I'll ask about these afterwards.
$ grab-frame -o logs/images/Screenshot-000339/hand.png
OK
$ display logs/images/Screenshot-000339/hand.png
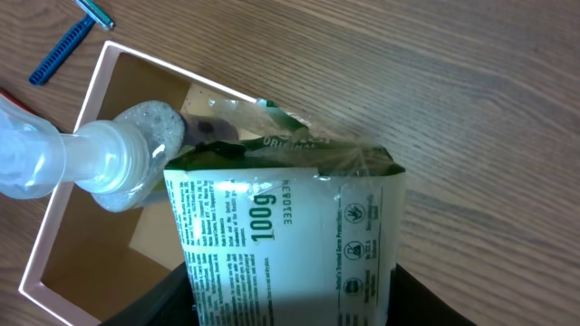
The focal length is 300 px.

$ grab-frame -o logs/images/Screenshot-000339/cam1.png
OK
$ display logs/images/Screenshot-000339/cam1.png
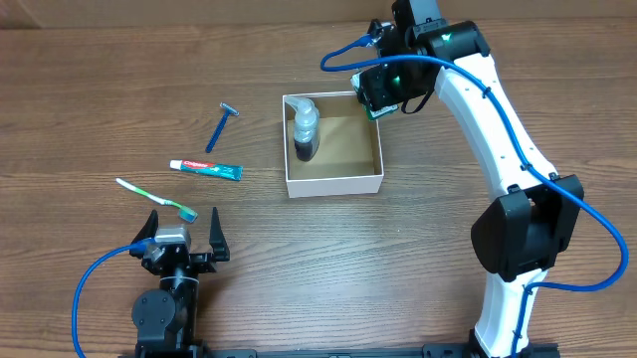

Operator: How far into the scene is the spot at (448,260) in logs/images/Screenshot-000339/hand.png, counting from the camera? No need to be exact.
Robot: 0.24 m.
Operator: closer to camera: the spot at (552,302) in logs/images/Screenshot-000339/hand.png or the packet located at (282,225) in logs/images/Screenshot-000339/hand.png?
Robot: The packet located at (282,225) in logs/images/Screenshot-000339/hand.png.
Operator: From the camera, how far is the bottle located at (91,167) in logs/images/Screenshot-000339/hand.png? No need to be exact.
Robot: 0.15 m.
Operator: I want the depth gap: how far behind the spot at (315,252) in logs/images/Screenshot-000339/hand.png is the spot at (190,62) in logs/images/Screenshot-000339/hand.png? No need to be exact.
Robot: 0.22 m.
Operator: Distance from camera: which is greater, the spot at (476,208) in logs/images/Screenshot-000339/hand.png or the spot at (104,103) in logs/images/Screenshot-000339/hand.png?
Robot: The spot at (476,208) in logs/images/Screenshot-000339/hand.png.
